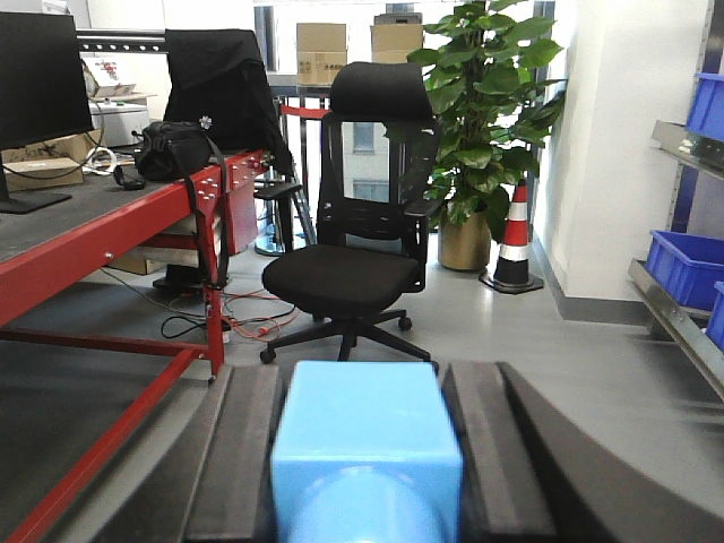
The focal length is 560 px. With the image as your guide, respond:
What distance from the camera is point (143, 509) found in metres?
0.073

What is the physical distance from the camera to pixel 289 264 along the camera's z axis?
77.75 inches

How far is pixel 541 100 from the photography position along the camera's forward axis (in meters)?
2.638

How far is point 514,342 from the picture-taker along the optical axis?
220.5 centimetres

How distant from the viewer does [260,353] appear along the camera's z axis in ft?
6.847

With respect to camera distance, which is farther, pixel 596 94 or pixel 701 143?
pixel 596 94

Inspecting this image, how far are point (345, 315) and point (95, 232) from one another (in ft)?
2.482

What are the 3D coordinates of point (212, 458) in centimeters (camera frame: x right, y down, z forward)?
(-2.2, 3.0, 8.2)

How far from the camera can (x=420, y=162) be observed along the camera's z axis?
2015 millimetres

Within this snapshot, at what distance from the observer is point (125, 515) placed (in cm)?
7.2

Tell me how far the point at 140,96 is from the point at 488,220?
1707mm

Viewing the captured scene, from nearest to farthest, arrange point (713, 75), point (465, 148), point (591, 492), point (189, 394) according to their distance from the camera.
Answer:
point (591, 492) < point (713, 75) < point (189, 394) < point (465, 148)

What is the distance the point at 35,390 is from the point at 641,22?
241.1cm

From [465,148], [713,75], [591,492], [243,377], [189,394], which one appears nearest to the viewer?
[591,492]

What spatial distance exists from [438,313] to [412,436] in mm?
2381

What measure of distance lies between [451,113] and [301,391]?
2562 mm

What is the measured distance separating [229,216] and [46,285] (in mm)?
803

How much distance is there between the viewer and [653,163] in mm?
2057

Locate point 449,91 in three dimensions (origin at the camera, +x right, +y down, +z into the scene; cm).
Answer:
(38.4, -71.4, 244.4)

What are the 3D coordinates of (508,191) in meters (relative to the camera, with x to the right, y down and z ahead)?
(0.681, -0.293, 2.598)

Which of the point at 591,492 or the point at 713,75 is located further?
the point at 713,75

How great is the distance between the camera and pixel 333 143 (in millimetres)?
2126

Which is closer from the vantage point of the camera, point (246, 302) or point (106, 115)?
point (106, 115)
